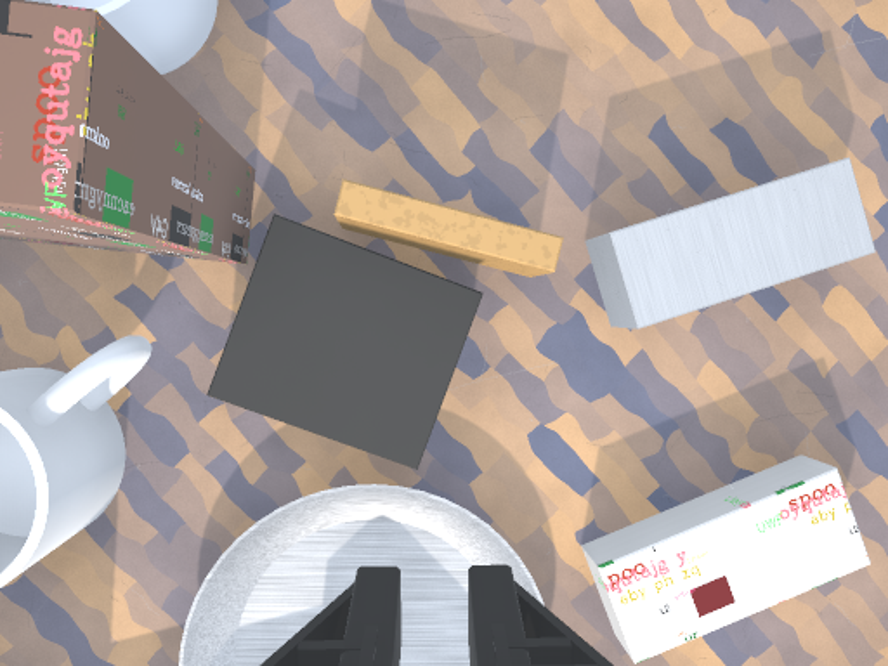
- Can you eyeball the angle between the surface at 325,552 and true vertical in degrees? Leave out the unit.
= 90
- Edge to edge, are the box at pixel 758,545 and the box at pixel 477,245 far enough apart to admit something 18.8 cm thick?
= no
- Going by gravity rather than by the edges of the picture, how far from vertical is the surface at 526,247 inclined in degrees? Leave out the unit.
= 90
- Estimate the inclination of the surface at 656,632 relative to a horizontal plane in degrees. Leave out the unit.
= 0
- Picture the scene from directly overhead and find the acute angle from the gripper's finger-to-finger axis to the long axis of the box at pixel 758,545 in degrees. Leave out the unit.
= 21
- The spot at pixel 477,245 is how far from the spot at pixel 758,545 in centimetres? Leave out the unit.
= 17.8
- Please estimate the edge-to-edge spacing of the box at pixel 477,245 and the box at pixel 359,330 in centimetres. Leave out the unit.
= 0.7
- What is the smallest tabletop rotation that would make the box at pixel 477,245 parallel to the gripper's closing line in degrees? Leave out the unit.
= 14
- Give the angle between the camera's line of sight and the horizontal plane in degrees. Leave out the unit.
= 85
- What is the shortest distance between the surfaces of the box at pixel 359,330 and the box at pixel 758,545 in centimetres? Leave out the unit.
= 8.8
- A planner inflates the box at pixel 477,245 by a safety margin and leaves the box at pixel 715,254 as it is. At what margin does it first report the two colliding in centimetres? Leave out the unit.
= 2.2
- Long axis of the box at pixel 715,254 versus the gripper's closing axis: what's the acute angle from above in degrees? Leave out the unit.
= 17
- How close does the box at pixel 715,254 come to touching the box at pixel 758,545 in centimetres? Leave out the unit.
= 8.5
